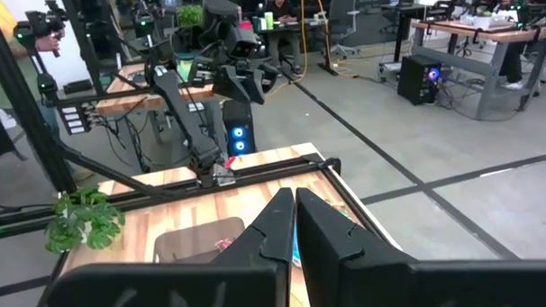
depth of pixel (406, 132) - 295 cm
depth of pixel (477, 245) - 170 cm
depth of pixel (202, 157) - 81 cm
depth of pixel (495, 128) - 290 cm
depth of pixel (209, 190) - 89 cm
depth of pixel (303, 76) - 481 cm
